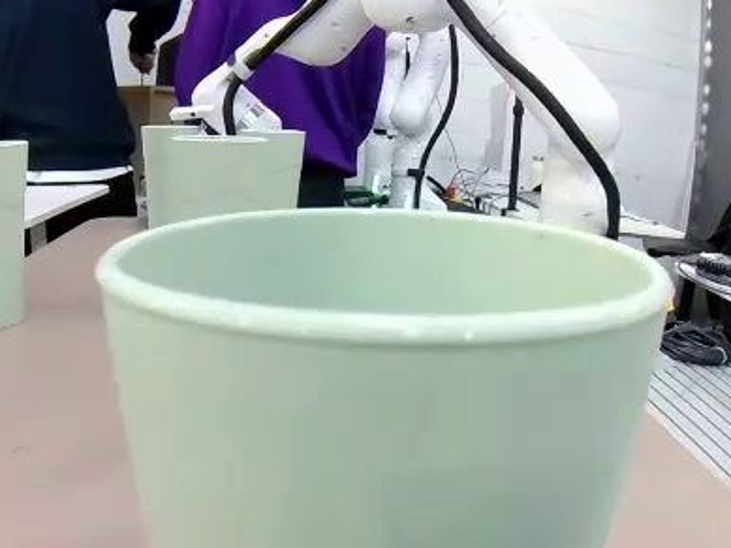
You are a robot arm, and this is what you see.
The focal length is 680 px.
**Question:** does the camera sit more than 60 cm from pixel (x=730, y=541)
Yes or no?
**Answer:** no

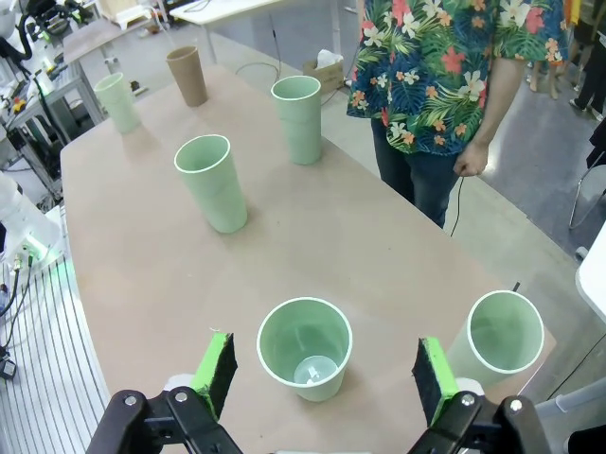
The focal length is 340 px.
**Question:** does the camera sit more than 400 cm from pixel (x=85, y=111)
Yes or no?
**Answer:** no

